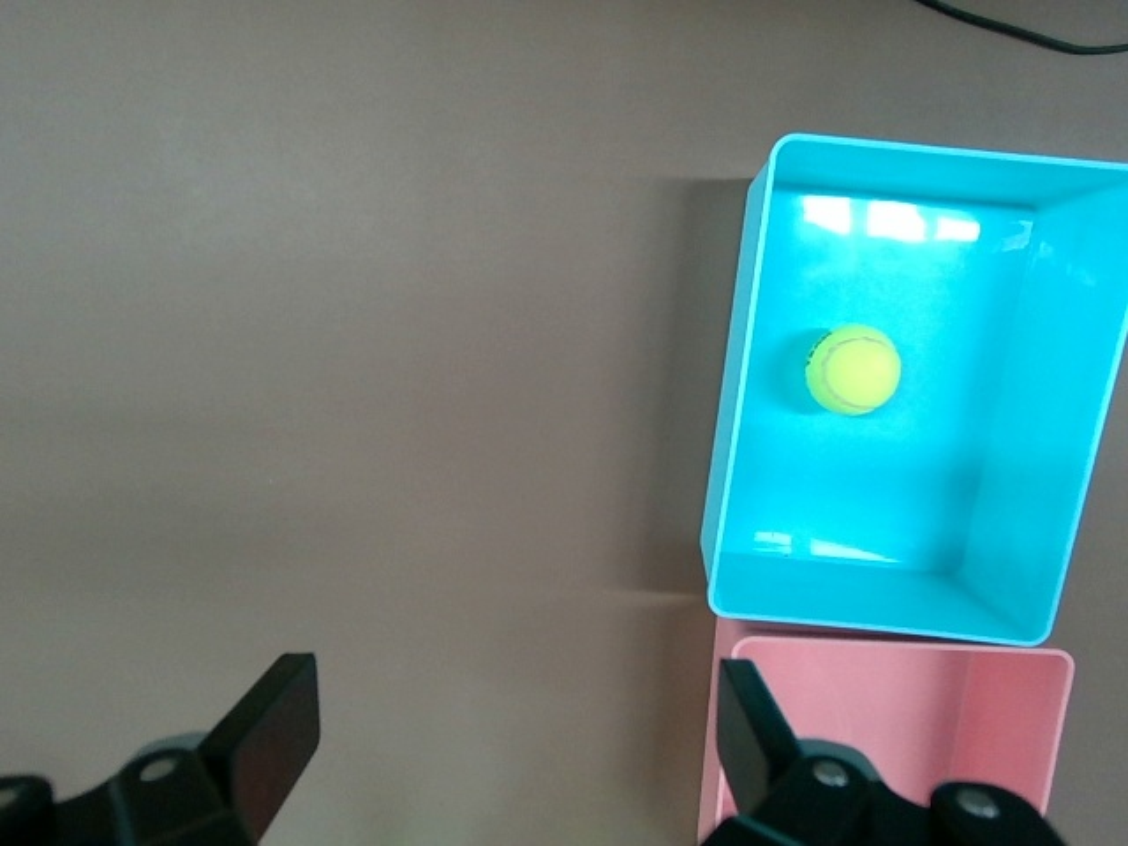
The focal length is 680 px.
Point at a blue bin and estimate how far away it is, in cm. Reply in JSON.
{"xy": [732, 406], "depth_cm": 47.6}
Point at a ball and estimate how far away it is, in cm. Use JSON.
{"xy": [853, 371], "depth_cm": 48.0}
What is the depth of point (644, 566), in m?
0.572
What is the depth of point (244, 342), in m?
0.542
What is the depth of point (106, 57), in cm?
50.2
